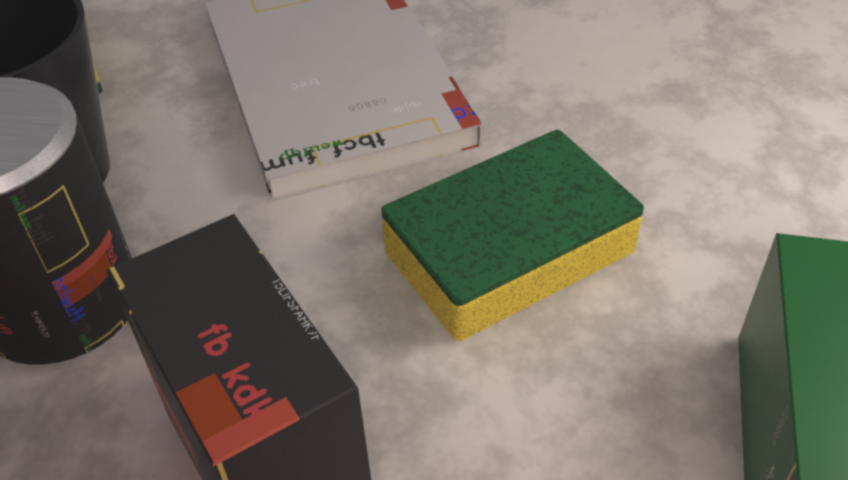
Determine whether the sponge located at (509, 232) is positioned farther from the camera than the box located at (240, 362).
yes
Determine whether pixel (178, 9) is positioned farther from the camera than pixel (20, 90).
yes
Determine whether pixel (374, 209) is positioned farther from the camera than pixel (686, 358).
yes
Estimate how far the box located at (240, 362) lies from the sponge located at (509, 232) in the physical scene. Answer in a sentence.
Measured in 3D, the distance from the sponge located at (509, 232) to the box located at (240, 362) is 16.4 centimetres.
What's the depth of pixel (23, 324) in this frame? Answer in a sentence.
The distance between the lens and pixel (23, 324) is 39.0 centimetres.
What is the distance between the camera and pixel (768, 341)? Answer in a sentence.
Measured from the camera, pixel (768, 341) is 35.6 centimetres away.
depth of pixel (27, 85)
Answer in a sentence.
Pixel (27, 85) lies at roughly 37.8 centimetres from the camera.
